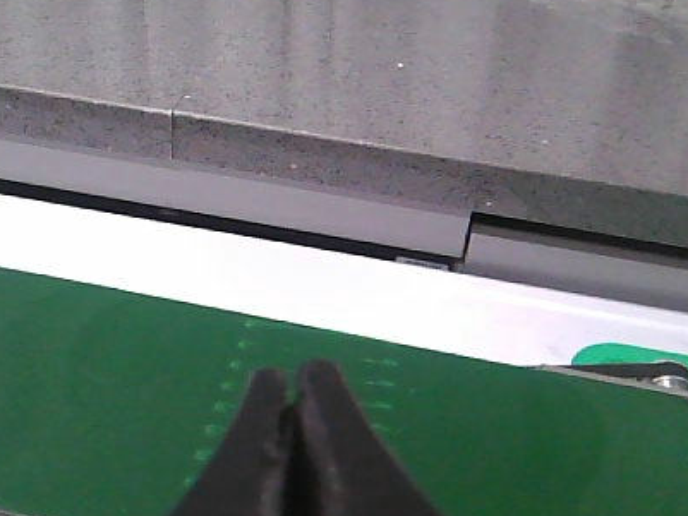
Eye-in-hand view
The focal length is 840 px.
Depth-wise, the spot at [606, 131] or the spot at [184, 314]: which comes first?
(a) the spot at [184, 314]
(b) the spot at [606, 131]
a
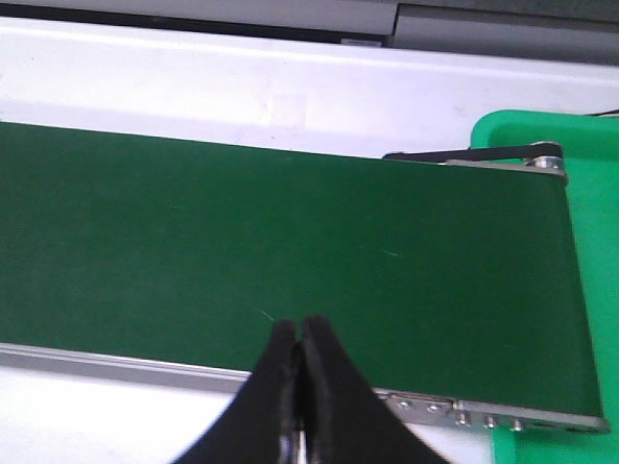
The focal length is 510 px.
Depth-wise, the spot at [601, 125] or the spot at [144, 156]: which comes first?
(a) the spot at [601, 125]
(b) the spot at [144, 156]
b
